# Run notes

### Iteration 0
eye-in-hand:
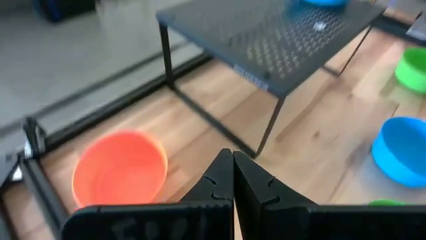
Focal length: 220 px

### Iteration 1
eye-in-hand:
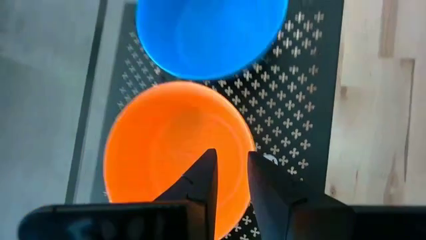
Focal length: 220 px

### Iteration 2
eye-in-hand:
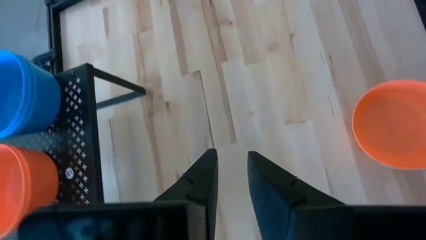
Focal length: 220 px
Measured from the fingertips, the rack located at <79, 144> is 0.281m away.
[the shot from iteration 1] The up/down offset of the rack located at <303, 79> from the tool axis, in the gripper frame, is 0.026m up.
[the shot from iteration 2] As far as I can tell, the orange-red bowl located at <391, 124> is 0.323m from the camera.
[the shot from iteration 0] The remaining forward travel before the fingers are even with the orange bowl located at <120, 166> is 0.180m.
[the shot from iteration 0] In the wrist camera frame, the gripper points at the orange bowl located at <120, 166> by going down.
